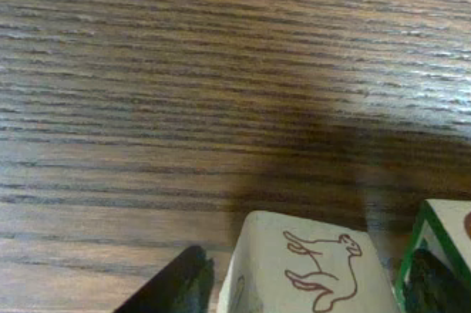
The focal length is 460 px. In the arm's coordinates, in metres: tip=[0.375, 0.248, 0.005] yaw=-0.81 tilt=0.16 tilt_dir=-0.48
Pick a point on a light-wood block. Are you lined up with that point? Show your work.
Light-wood block: at (313, 271)
Going straight down, the gripper lands at: (305, 272)
Offset right in the image: about 0.001 m
Offset up in the image: about 0.006 m
Image right, in the arm's axes = (cos(yaw), sin(yaw)) = (cos(-0.81), sin(-0.81)) = (0.689, -0.724)
Image up, in the arm's axes = (-sin(yaw), cos(yaw)) = (0.724, 0.689)
Move = offset right * image right + offset up * image up = 0.001 * (0.689, -0.724) + 0.006 * (0.724, 0.689) = (0.005, 0.003) m
New position = tip + move = (0.375, 0.248) + (0.005, 0.003) = (0.380, 0.251) m
Length of the move = sqrt(0.005^2 + 0.003^2) = 0.006 m
Lined up (within 0.02 m)? 0.006 < 0.02, so yes
